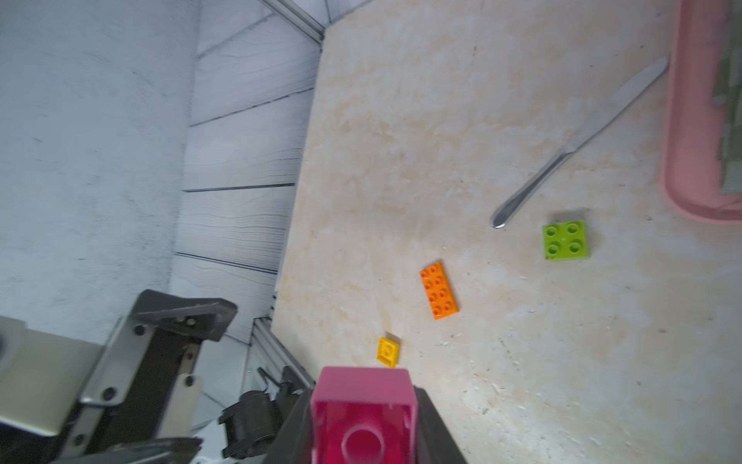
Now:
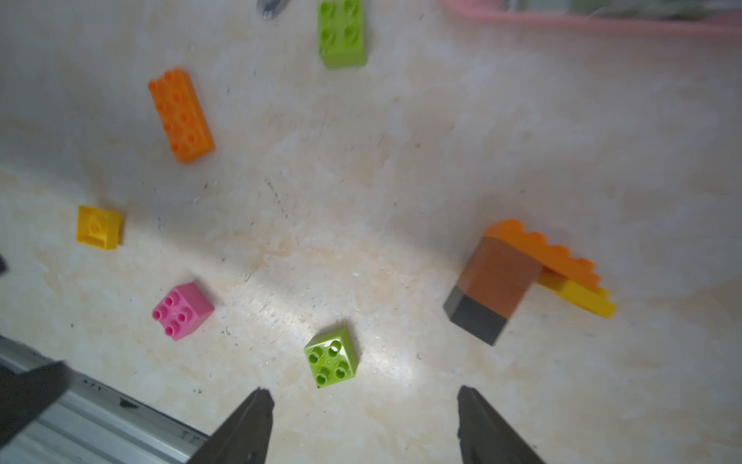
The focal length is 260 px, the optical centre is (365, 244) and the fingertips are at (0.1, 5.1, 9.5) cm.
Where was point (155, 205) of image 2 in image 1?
[418, 342]
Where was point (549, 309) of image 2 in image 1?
out of view
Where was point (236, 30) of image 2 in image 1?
[474, 235]
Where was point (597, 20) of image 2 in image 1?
out of view
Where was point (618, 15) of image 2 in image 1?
out of view
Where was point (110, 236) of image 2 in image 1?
[394, 359]
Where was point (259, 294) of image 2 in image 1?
[495, 428]
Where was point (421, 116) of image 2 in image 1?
[666, 306]
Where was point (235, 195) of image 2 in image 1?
[474, 345]
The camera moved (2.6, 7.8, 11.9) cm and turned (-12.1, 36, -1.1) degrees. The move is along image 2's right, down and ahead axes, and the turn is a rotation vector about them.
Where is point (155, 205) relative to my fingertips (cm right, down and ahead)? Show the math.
Same point in image 1: (418, 342)
Lens distortion: small
Corrected for the turn = (418, 342) rotated by (12.1, -36, 1.1) degrees = (246, 286)
Disparity in x = 246 - 155 = 91 px
Pixels from centre = 246 - 365 = -119 px
Depth = (focal length · move right - pixels from centre · move ahead) / disparity = (260 · 2.6 - (-119) · 11.9) / 91 = (676 - (-1416.1)) / 91 = 2092.1 / 91 = 23.0 cm
Right of the camera ≈ -18.6 cm
Down from the camera ≈ -3.3 cm
Offset = (right, down, depth) - fingertips = (-18.6, -3.3, 23.0) - (0.1, 5.1, 9.5) = (-18.7, -8.4, 13.5) cm
Between the fingers? no
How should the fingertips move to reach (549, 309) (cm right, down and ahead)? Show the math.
Same point in image 1: out of view, so can't triangulate
Depth by eye ≈ 18.6 cm
Right of the camera ≈ 13.1 cm
Down from the camera ≈ 4.3 cm
Offset = (right, down, depth) - fingertips = (13.1, 4.3, 18.6) - (0.1, 5.1, 9.5) = (13.0, -0.8, 9.1) cm
Between the fingers? no
